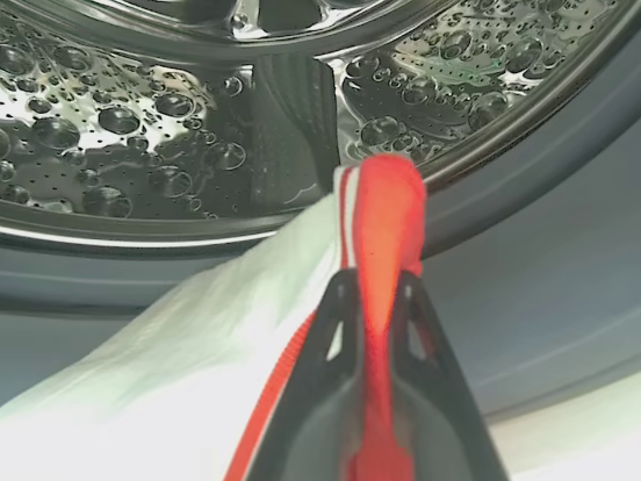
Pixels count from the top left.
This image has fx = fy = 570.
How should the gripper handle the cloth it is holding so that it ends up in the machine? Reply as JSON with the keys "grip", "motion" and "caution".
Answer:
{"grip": "Keep the fingers closed firmly on the bunched fabric so it doesn't slip out.", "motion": "Move forward through the round opening, then release the cloth once it is well inside.", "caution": "Make sure the trailing fabric follows and doesn't get left hanging over the rim."}
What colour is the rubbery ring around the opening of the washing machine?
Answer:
The ring around the opening is grey.
More than 80 mm between the camera and the surface at column 448, row 284? True or false?
Answer:
true
Depth comparison between the surface at column 482, row 345 and the surface at column 171, row 115: which is farther?
Answer:
the surface at column 171, row 115
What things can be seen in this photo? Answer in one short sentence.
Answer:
The photo shows a gripper's dark fingers holding a white and red cloth in front of a washing machine's metal drum and grey door seal.
Relative to the camera, is the surface at column 477, row 201 nearer than the drum seen at column 89, row 9? True or false?
Answer:
true
